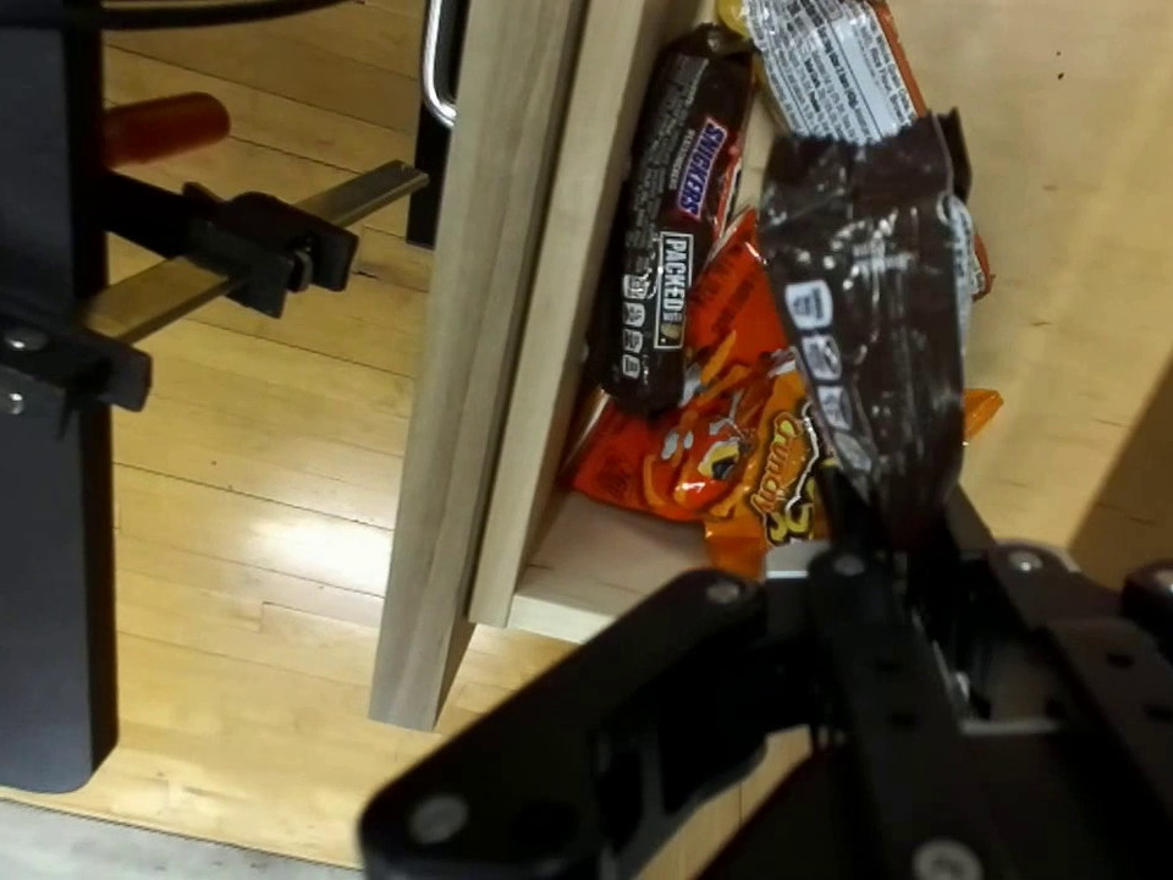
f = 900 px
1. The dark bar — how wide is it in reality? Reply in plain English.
The dark bar has a width of 26 millimeters.
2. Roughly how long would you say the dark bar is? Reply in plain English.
The maximum extent of the dark bar is roughly 54 millimeters.
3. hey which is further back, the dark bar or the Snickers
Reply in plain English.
Of the dark bar and the Snickers, the more distant from the viewpoint is the Snickers.
